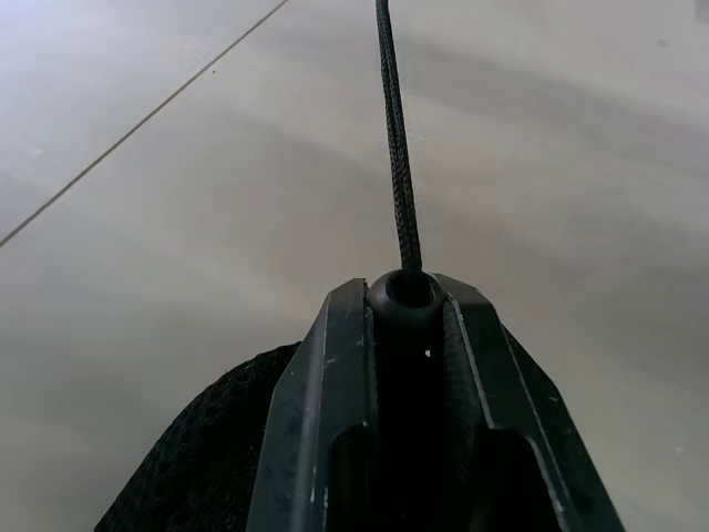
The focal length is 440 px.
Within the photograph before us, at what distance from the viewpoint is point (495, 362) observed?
2.54 inches

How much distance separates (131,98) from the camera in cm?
20.6

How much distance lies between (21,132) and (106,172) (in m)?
0.046

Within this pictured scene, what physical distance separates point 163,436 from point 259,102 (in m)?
0.171

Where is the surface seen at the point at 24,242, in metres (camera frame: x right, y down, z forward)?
(-0.119, -0.009, 0.155)

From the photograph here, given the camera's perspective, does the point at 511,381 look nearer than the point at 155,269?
Yes

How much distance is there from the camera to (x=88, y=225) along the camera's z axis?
0.531 ft

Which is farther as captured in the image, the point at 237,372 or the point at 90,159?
the point at 90,159

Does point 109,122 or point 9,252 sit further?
point 109,122

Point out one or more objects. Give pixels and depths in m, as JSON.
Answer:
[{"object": "round black stopper", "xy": [409, 290], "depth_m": 0.086}, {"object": "black drawstring pouch", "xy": [201, 467], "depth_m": 0.083}]

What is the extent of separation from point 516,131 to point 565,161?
2.8 cm

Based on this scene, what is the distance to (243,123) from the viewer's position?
20.4cm

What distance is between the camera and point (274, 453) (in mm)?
58

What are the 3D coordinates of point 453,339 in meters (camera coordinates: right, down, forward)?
(0.016, 0.012, 0.071)

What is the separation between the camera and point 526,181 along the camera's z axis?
0.653 ft

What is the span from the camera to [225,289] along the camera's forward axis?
151 millimetres

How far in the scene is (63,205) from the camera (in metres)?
0.166
